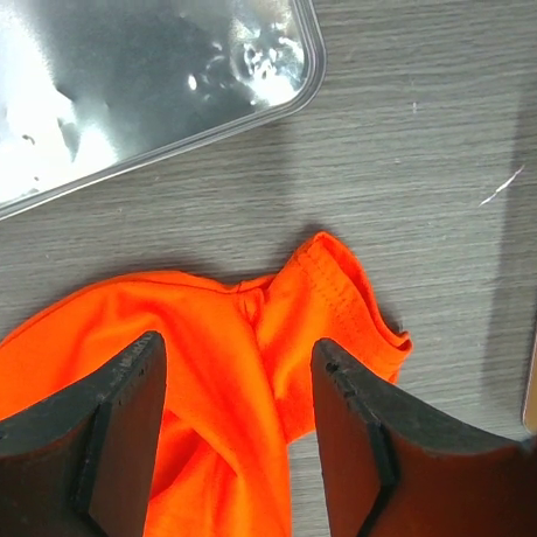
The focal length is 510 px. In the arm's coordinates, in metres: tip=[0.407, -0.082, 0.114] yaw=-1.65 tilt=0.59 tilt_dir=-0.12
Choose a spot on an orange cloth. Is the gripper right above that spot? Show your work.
Orange cloth: pixel (243, 329)
Where the gripper would land: (235, 265)
Offset right in the picture ≈ 0.003 m
Offset up in the picture ≈ -0.026 m
Picture right, in the arm's axes = (cos(yaw), sin(yaw)) = (cos(-1.65), sin(-1.65)) = (-0.079, -0.997)
Picture up, in the arm's axes = (-sin(yaw), cos(yaw)) = (0.997, -0.079)
Move = offset right × picture right + offset up × picture up = 0.003 × (-0.079, -0.997) + (-0.026) × (0.997, -0.079) = (-0.026, -0.001) m
New position = tip + move = (0.407, -0.082) + (-0.026, -0.001) = (0.381, -0.083) m
Distance to move = √((-0.026)² + (-0.001)²) = 0.026 m
Lined up (within 0.02 m)? 0.026 ≥ 0.02, so no
